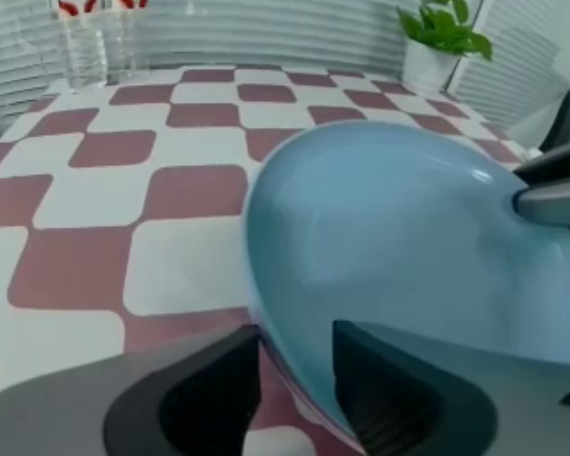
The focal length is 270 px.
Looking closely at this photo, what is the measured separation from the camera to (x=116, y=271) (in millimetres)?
159

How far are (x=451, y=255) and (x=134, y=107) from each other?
0.37 meters

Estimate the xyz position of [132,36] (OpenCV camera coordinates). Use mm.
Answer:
(-222, -267, 299)

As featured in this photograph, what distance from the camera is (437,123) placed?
1.245 feet

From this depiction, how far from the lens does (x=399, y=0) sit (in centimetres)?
41.0

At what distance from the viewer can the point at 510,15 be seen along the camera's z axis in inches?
17.15

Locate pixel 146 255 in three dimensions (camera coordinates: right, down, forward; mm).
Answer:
(-92, 20, 170)

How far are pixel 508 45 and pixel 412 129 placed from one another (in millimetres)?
746

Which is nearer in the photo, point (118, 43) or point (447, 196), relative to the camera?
point (447, 196)

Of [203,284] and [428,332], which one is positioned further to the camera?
[203,284]

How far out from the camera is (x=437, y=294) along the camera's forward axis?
0.15 m

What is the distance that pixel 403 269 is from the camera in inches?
6.08

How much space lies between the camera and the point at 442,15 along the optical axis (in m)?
0.35

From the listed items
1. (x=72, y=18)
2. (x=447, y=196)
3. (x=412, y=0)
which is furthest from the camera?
(x=412, y=0)

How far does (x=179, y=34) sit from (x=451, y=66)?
1.670 feet

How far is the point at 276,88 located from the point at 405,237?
32.1 cm

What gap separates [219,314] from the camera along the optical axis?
15.3 centimetres

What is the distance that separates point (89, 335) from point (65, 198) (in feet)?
0.41

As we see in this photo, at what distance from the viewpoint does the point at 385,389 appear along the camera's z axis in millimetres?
70

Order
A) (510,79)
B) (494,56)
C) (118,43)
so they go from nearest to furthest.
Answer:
1. (118,43)
2. (494,56)
3. (510,79)

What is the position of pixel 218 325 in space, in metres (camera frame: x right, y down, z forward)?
(-0.038, 0.056, 0.149)

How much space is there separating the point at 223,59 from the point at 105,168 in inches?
13.76
